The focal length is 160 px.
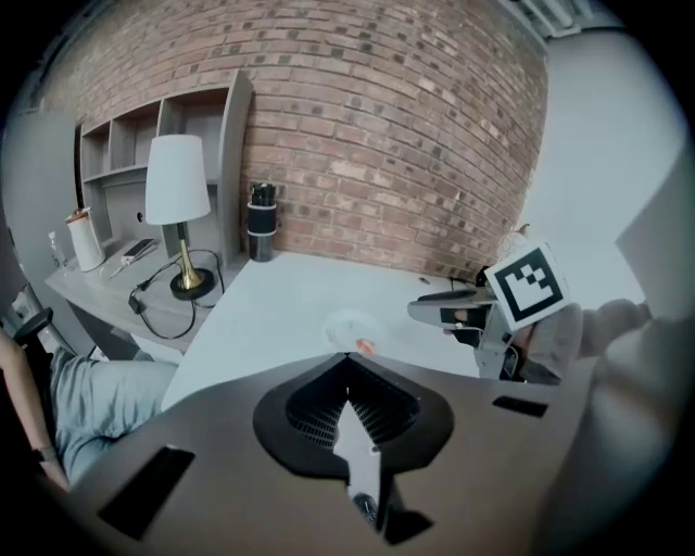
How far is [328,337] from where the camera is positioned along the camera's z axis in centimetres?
33.1

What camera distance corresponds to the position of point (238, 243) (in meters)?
0.552

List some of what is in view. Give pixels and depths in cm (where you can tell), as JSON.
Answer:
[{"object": "black bottle", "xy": [262, 223], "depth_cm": 45.0}, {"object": "white-shaded lamp", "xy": [176, 197]}, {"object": "shrimp", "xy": [366, 346], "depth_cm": 33.7}]

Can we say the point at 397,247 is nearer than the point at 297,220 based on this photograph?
No

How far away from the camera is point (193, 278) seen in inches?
13.85

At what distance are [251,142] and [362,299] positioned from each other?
0.631 m

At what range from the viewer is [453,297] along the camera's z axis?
0.705ft

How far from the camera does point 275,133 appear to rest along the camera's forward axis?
40.6cm

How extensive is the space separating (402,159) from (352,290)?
0.495m

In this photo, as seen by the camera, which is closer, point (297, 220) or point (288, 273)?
point (288, 273)

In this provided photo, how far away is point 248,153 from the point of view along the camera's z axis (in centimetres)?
42.6

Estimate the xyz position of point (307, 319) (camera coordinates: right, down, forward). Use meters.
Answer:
(-0.089, 0.105, 0.374)

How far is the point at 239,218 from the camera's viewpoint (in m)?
0.529

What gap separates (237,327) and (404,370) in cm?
35.1

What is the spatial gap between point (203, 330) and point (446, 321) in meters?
0.429

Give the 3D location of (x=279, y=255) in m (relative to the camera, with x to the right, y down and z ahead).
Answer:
(-0.250, -0.075, 0.595)

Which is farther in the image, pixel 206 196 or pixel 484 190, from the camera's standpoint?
pixel 484 190

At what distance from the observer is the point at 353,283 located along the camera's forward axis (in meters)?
0.552
